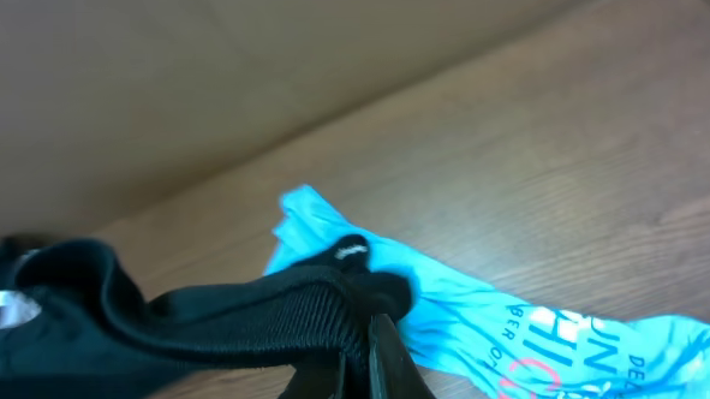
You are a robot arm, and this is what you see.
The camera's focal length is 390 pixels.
Point x=376, y=46 has a depth from the camera of 62.9 cm.
For point x=254, y=200 versus point x=83, y=134, the deeper object is point x=254, y=200.
From the lens, point x=12, y=79 is about 47.8 cm away.
Measured in 3D, the distance from point x=12, y=79 to point x=206, y=135 is 26.3 cm.
